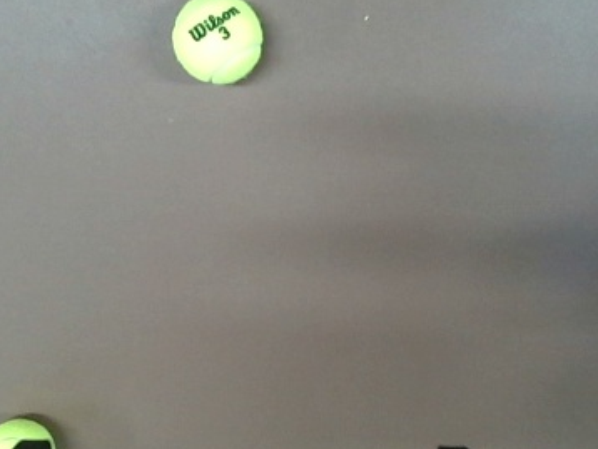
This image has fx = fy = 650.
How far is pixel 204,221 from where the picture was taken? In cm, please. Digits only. 57.4
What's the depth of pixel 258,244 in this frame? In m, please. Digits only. 0.583
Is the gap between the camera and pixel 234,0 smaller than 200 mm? No.
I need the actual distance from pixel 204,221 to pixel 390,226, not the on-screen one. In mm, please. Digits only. 166
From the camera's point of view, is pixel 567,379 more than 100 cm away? No.
